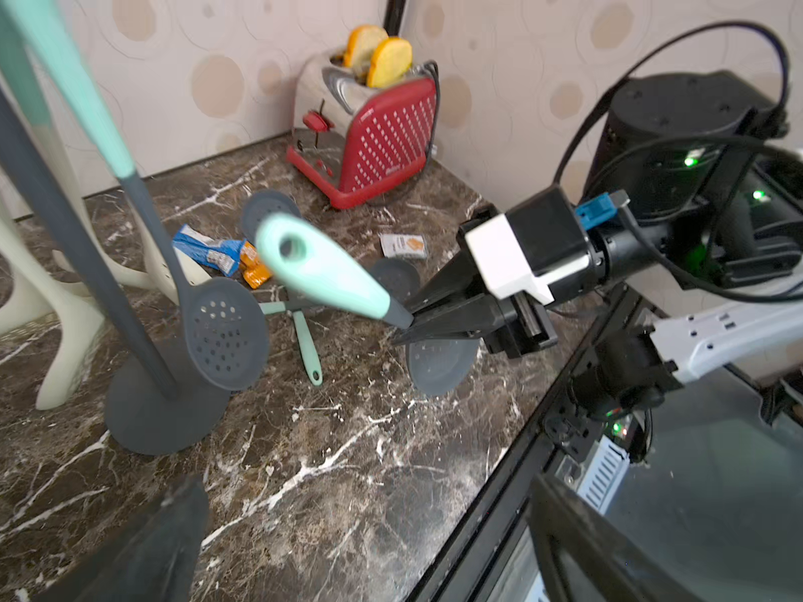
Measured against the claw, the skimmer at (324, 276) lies left.
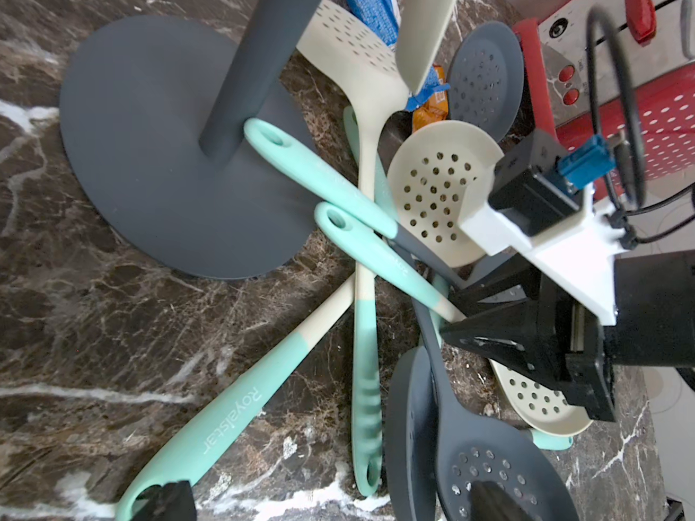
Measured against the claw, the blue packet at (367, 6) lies right.
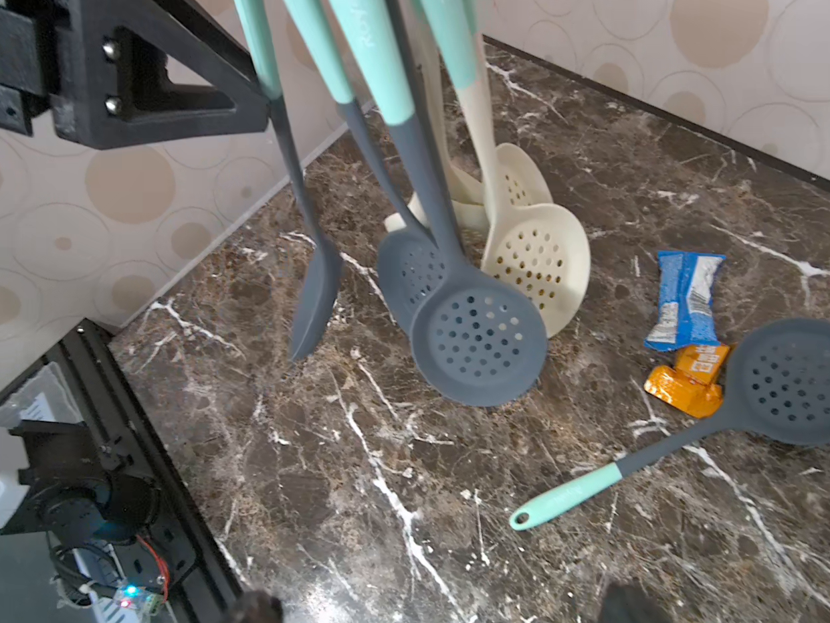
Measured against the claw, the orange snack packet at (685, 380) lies right.
